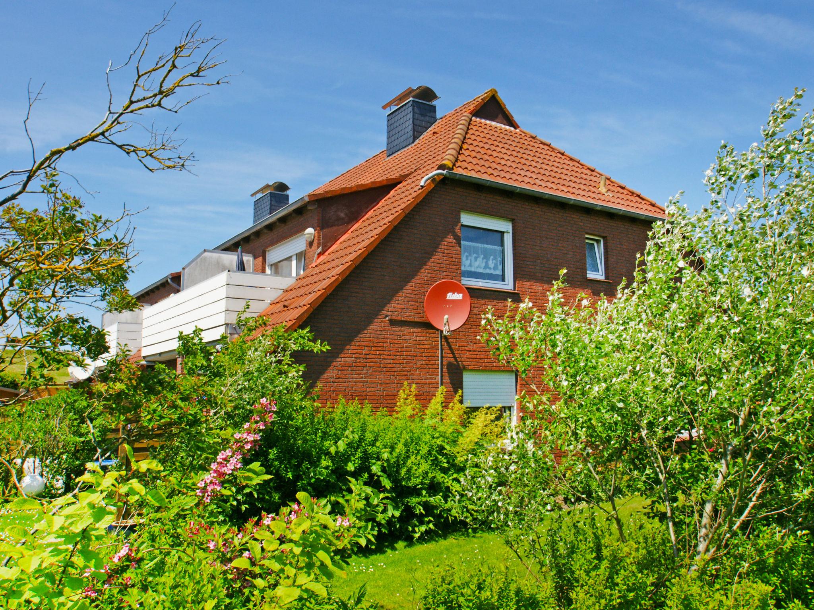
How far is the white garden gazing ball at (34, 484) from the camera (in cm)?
790.2
